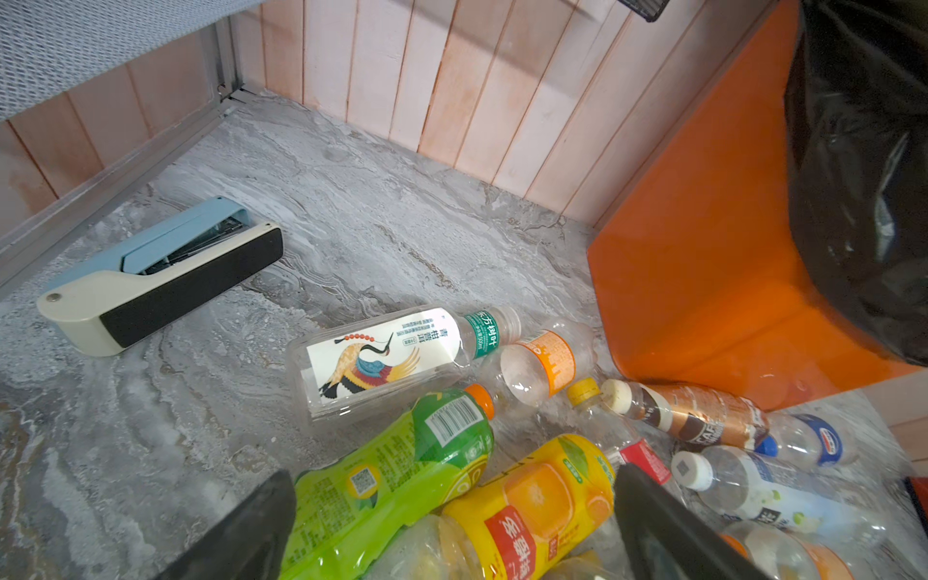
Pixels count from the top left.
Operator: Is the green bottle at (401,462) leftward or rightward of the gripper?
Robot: Left
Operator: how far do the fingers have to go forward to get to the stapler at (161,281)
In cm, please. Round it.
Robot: 15 cm
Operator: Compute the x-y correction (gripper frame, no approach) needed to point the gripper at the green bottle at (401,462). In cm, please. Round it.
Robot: 3 cm left, then 8 cm down
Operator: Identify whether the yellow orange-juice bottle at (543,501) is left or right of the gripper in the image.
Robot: Right
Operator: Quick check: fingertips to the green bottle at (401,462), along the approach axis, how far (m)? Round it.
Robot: 0.07 m
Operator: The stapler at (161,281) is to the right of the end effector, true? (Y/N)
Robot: N
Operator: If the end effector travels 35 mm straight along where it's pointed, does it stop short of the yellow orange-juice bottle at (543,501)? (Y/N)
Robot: Y
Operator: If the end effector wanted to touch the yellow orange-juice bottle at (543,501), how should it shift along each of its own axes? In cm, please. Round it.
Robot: 6 cm right, then 12 cm down, then 8 cm forward
